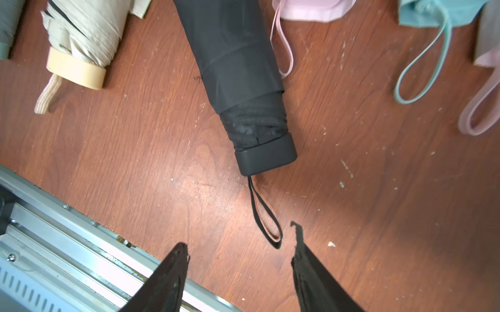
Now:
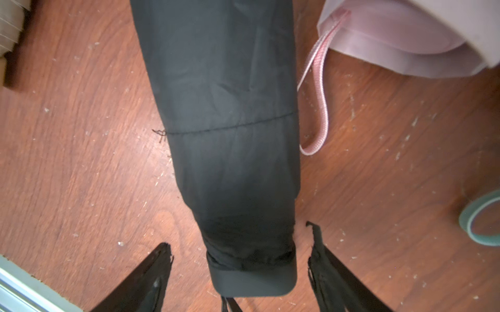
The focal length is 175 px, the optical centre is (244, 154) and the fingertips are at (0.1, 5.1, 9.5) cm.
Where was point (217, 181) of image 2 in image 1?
[234, 85]
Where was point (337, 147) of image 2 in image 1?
[304, 71]
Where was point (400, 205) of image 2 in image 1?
[354, 98]
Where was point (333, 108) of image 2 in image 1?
[295, 50]
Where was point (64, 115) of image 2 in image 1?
[136, 96]
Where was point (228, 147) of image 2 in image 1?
[238, 62]
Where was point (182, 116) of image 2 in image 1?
[212, 56]
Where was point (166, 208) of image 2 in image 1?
[203, 142]
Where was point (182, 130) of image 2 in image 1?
[213, 64]
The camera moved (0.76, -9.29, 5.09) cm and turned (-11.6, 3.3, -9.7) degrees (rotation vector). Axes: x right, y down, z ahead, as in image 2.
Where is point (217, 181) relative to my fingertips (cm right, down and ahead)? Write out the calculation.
In image 1: (234, 85)
Lens distortion: small, but non-square pixels can throw off triangulation
Estimated depth ≈ 8.1 cm
Right of the camera = (x - centre x) · depth / focal length = (217 - 244) · 8.1 / 175 = -1.2 cm
Down from the camera = (y - centre y) · depth / focal length = (181 - 154) · 8.1 / 175 = 1.2 cm
From the fingertips = (right, down, depth) - fingertips = (-1.2, 1.2, 8.1) - (0.1, 5.1, 9.5) = (-1.3, -3.9, -1.4) cm
Between the fingers? no
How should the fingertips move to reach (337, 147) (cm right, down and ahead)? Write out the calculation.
In image 1: (304, 71)
Lens distortion: small, but non-square pixels can throw off triangulation
Estimated depth ≈ 10.3 cm
Right of the camera = (x - centre x) · depth / focal length = (337 - 244) · 10.3 / 175 = 5.5 cm
Down from the camera = (y - centre y) · depth / focal length = (147 - 154) · 10.3 / 175 = -0.4 cm
From the fingertips = (right, down, depth) - fingertips = (5.5, -0.4, 10.3) - (0.1, 5.1, 9.5) = (5.4, -5.5, 0.8) cm
Between the fingers? no
